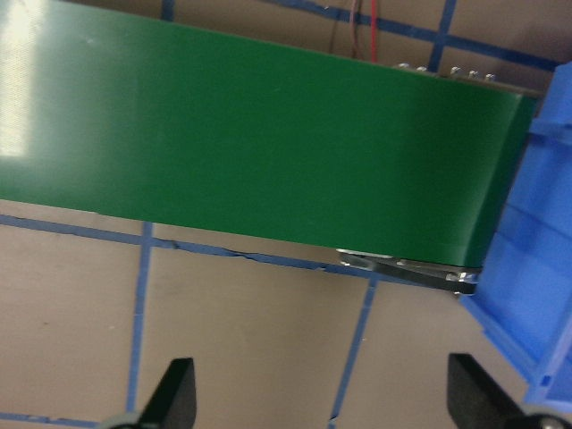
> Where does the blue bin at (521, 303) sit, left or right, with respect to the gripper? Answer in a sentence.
Relative to the end effector, the blue bin at (521, 303) falls on the right.
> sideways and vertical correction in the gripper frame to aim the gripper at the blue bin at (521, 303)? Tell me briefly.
Go 19.9 centimeters to the right and 4.7 centimeters down.
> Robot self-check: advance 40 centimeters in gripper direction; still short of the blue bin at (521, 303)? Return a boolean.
false
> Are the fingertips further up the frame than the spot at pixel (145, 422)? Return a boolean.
True.
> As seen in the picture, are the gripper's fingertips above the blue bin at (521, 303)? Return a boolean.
False.
